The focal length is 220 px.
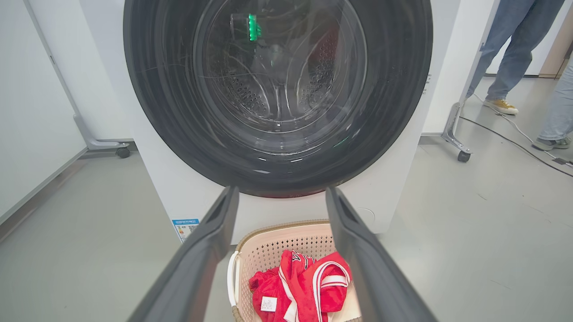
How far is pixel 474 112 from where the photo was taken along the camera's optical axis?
1.562 metres

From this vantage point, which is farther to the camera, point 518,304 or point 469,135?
point 469,135

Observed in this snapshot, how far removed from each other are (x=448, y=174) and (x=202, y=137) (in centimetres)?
100.9

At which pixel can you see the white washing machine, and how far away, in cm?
(165, 192), 48.9 cm

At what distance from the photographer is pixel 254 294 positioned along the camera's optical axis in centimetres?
45.9

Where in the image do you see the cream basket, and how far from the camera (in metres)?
(269,241), 0.508 metres

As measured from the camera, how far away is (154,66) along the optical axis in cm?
32.6

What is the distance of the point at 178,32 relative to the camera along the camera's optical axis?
0.319 meters

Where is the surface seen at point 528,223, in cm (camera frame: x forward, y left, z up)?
(67.9, -80.3, -16.9)

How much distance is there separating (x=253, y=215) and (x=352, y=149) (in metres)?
0.288

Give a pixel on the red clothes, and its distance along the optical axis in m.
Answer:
[304, 286], 0.416 m

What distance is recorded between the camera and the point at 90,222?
27.24 inches

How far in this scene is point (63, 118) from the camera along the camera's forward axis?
2.723 feet

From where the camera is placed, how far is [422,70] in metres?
0.338

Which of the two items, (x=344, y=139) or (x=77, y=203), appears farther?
(x=77, y=203)

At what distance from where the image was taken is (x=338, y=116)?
437mm

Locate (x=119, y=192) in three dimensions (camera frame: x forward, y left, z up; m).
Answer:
(0.821, 0.648, -0.078)

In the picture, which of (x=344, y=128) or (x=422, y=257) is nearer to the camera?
(x=344, y=128)

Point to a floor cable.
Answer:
(515, 143)

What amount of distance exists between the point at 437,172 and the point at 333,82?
0.787 m

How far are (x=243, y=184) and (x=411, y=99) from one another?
0.345 metres
